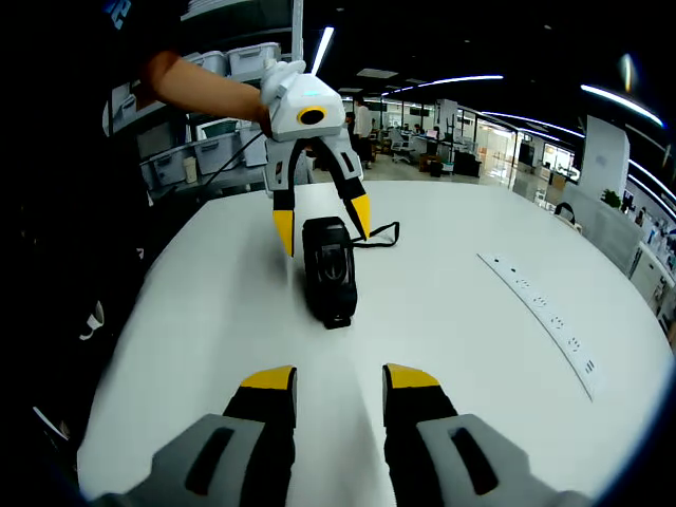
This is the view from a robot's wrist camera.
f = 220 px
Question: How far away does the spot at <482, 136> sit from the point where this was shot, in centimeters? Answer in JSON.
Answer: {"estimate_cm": 430.5}

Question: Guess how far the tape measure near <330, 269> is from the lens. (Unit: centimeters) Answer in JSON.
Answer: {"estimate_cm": 19.1}

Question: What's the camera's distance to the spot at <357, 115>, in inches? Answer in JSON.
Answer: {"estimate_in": 127.0}

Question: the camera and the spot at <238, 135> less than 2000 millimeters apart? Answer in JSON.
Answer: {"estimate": true}

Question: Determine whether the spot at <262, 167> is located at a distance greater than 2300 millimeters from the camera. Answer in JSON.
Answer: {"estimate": false}

